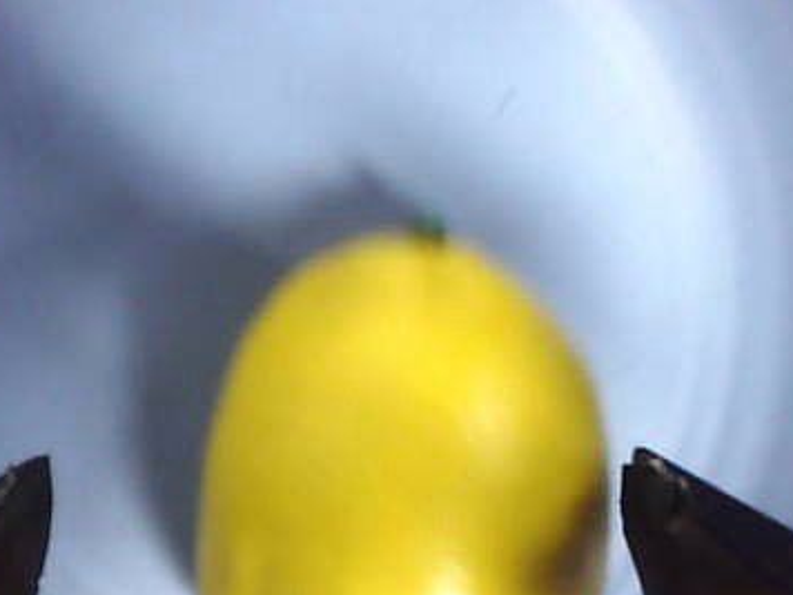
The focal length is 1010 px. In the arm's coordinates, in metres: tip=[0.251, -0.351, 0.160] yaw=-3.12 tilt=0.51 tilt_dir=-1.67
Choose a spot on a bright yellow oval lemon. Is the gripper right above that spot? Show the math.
Bright yellow oval lemon: at (402, 513)
Going straight down, the gripper lands at: (336, 482)
Gap right in the image: about 0.009 m
Gap up in the image: about -0.004 m
Image right, in the arm's axes = (cos(yaw), sin(yaw)) = (cos(-3.12), sin(-3.12)) = (-1.000, -0.022)
Image up, in the arm's axes = (-sin(yaw), cos(yaw)) = (0.022, -1.000)
Move = gap right * image right + gap up * image up = 0.009 * (-1.000, -0.022) + (-0.004) * (0.022, -1.000) = (-0.009, 0.004) m
Goal = tip + move = (0.251, -0.351) + (-0.009, 0.004) = (0.242, -0.347) m
Distance to move = sqrt((-0.009)^2 + 0.004^2) = 0.010 m
Lined up (within 0.02 m)? 0.010 < 0.02, so yes
